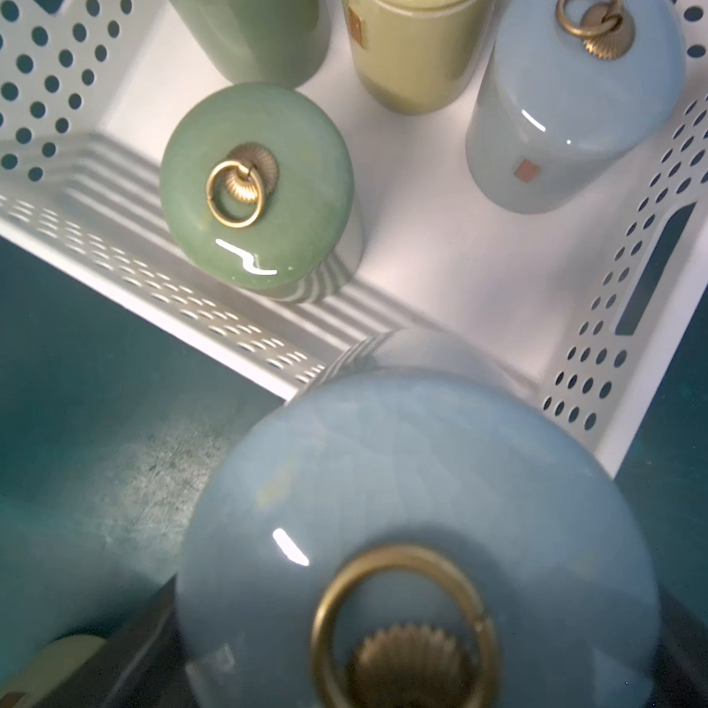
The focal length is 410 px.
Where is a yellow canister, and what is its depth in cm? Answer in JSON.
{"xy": [413, 38], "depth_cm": 19.1}
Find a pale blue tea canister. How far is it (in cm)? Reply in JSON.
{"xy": [586, 66], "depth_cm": 16.2}
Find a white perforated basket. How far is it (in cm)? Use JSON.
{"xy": [31, 109], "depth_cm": 20.8}
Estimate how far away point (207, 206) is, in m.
0.156
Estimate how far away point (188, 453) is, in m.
0.250
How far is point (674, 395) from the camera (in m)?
0.254
